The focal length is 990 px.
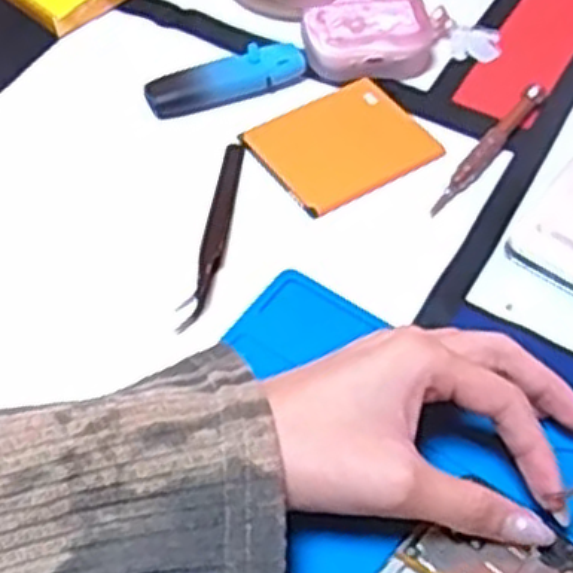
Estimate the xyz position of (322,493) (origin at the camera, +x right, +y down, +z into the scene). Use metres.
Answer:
(0.012, 0.070, 0.334)

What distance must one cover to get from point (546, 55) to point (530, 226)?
14.3 centimetres

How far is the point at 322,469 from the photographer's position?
33.3cm

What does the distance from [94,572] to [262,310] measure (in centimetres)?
14.4

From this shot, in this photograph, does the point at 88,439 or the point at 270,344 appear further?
the point at 270,344

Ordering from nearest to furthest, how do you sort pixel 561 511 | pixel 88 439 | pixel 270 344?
pixel 88 439, pixel 561 511, pixel 270 344

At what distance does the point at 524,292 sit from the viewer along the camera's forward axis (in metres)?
0.447

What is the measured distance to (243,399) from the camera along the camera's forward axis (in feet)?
1.100

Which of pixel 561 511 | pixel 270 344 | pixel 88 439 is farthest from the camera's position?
pixel 270 344

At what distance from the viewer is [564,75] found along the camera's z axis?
1.779ft

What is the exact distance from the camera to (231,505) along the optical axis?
320 millimetres

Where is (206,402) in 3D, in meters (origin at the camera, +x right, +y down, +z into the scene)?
(-0.028, 0.040, 0.335)

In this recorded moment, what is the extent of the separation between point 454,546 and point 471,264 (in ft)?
0.464

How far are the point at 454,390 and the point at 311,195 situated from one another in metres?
0.153

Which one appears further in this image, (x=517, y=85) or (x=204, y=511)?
(x=517, y=85)

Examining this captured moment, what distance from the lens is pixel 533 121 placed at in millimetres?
516

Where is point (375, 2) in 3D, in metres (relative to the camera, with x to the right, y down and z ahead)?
(0.046, -0.148, 0.525)

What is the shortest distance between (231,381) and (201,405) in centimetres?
1.9

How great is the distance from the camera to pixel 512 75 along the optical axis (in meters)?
0.543

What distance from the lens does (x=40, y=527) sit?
0.325m

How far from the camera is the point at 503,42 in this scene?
55.7 cm

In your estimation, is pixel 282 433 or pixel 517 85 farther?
pixel 517 85

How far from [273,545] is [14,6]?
1.171ft
